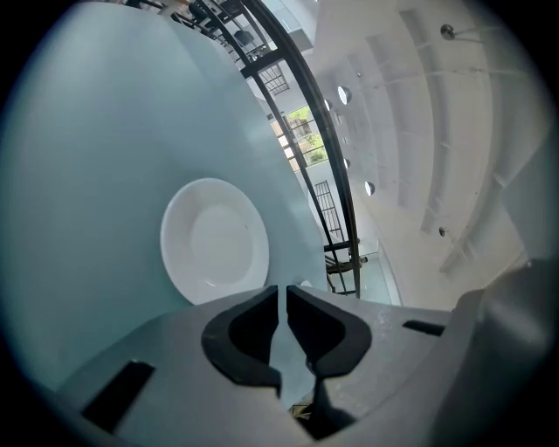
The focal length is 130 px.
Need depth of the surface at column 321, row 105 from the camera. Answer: The depth is 0.49 meters.
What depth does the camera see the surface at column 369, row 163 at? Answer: Approximately 5.30 meters.
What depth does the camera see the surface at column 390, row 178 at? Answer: Looks like 4.24 meters.
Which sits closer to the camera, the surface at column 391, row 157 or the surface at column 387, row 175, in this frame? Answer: Should be the surface at column 391, row 157.
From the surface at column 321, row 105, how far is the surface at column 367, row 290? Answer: It's about 6.30 meters.
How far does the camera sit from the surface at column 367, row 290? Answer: Looks like 4.57 meters.
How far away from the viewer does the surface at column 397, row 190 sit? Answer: Roughly 4.09 meters from the viewpoint.
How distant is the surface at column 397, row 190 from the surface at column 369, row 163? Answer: Around 2.01 meters.
